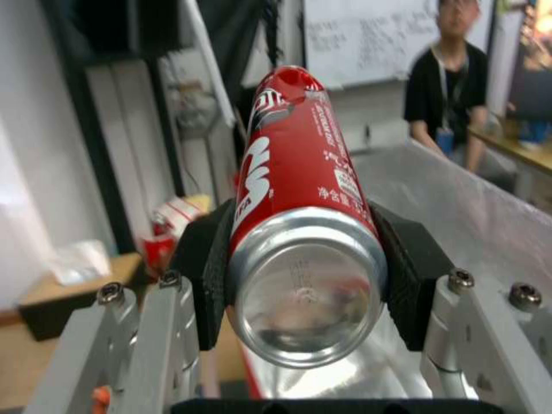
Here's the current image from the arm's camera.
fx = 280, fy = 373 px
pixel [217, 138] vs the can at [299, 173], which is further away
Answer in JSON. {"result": "pixel [217, 138]"}
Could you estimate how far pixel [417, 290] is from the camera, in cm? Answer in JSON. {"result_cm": 8.4}
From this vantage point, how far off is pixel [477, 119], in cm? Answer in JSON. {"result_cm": 156.1}
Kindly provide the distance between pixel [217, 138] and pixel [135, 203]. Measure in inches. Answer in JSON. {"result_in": 37.9}
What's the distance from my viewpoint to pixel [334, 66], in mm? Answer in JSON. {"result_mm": 2221}
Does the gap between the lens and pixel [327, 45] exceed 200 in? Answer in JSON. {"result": false}
